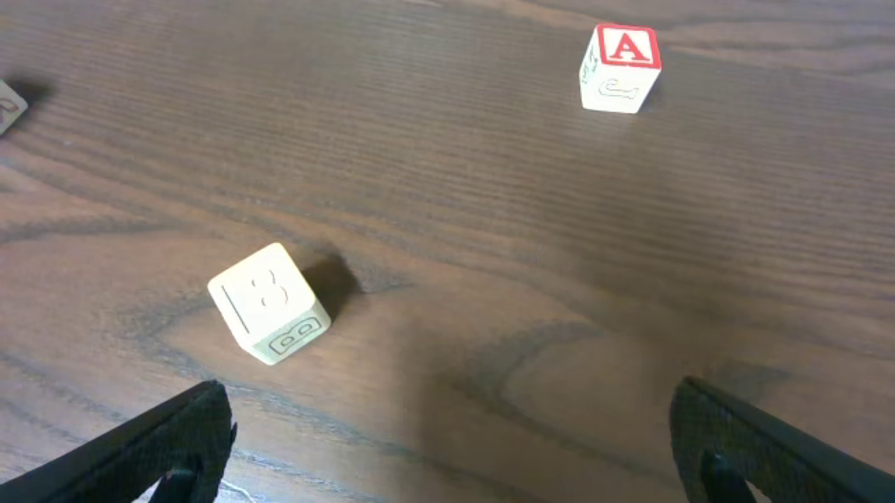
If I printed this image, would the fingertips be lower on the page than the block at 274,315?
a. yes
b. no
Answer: a
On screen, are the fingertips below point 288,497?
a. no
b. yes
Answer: a
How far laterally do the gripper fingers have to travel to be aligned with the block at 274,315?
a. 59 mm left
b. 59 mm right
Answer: a
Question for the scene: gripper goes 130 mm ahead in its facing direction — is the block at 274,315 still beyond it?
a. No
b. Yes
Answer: a
